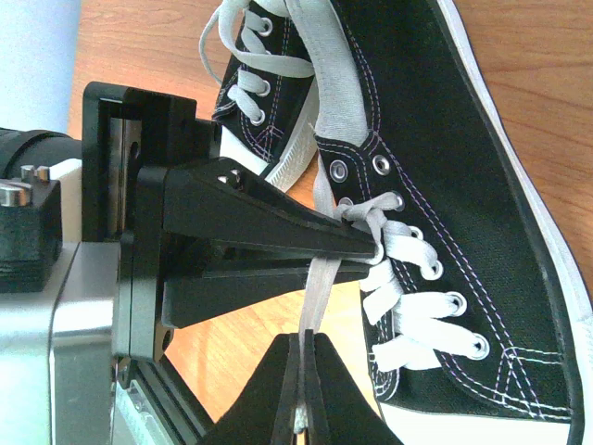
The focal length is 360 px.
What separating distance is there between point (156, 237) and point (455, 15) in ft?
0.506

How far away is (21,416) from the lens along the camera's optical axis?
0.062 meters

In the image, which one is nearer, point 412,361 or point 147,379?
point 412,361

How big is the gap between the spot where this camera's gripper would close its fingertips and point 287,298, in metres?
0.160

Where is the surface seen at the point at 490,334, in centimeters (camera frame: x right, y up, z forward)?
(7.2, -4.2, 13.5)

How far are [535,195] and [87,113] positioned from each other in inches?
6.33

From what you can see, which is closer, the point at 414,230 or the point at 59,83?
the point at 414,230

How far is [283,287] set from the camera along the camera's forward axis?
0.135 m

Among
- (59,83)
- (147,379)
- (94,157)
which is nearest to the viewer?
(94,157)

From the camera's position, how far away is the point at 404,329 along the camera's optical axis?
0.470ft

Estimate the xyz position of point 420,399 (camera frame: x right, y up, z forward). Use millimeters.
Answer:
(49, -70, 143)

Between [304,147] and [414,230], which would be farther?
[304,147]

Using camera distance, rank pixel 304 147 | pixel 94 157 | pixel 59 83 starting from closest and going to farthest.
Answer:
pixel 94 157 → pixel 304 147 → pixel 59 83

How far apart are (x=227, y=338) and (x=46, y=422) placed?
0.248 metres

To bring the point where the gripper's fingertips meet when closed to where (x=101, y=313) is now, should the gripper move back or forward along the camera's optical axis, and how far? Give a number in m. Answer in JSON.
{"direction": "back", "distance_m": 0.029}

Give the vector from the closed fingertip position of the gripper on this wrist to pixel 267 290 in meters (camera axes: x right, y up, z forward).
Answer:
(-0.012, 0.009, 0.038)

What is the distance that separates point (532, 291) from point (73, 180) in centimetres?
15.7

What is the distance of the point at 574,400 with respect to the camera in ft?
0.397

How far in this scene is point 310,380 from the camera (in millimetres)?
67

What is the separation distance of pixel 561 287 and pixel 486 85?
0.305 feet

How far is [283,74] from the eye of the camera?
19.9 centimetres

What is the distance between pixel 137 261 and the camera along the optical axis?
11.8 centimetres

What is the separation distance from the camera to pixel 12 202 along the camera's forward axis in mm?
63

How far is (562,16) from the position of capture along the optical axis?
14.4cm

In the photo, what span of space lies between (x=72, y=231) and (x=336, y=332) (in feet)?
0.534

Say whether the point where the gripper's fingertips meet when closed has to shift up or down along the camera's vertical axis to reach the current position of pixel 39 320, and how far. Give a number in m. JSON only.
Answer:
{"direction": "up", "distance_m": 0.017}

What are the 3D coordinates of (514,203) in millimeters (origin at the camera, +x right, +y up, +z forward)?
(81, 7, 134)
